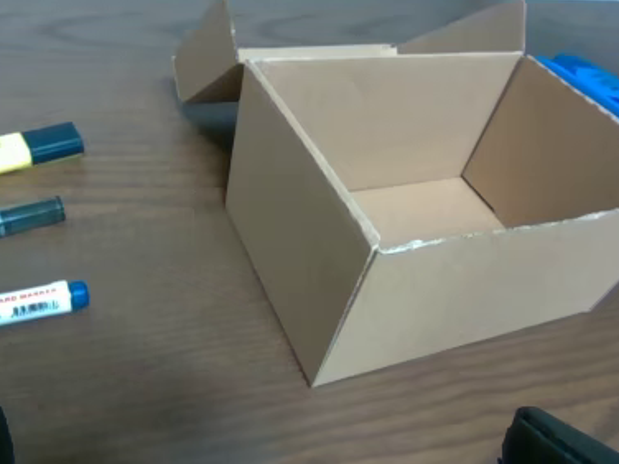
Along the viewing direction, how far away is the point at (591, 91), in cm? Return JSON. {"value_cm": 52.6}
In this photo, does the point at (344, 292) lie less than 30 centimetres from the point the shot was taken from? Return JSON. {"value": true}
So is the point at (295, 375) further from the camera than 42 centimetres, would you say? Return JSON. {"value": false}
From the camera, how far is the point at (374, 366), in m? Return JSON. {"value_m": 0.266}
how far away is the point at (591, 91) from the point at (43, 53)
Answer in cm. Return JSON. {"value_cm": 48.8}
